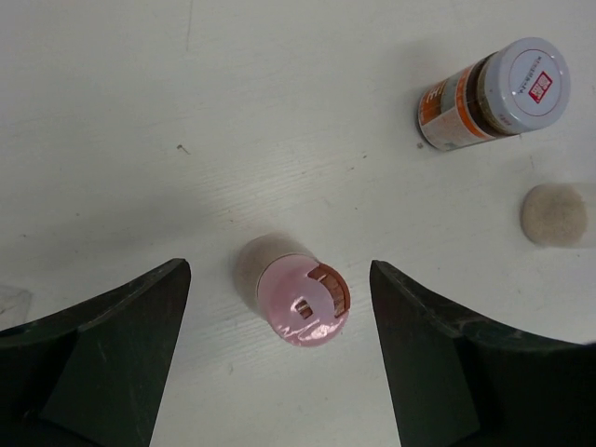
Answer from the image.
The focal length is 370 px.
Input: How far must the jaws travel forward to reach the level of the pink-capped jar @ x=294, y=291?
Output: The pink-capped jar @ x=294, y=291: 1.6 centimeters.
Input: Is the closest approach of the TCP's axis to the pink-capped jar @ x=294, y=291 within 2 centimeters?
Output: No.
